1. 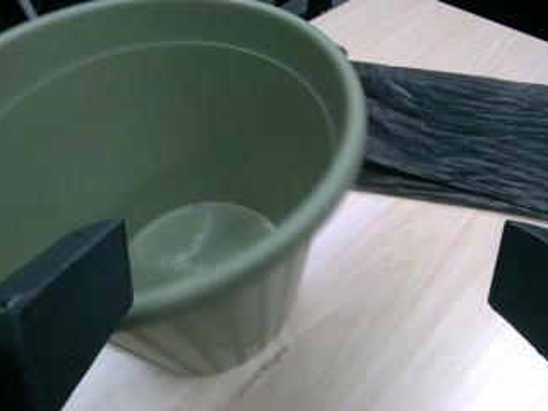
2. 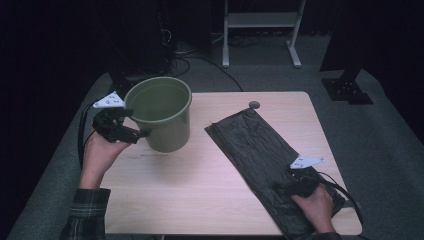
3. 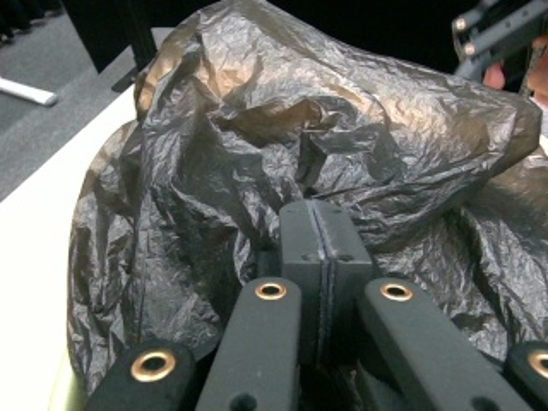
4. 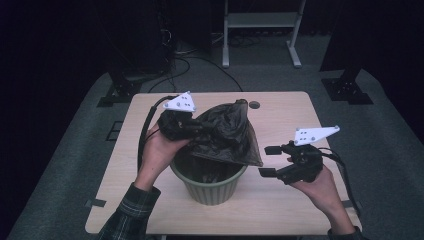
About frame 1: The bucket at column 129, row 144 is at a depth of 291 millimetres.
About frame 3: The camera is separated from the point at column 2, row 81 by 1764 millimetres.
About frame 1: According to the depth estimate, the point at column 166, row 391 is 282 millimetres from the camera.
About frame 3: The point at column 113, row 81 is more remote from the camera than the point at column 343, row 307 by 1688 millimetres.
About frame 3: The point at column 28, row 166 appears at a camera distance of 1435 millimetres.
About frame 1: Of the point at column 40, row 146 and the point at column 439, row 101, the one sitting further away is the point at column 439, row 101.
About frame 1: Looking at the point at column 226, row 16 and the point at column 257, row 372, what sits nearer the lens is the point at column 226, row 16.
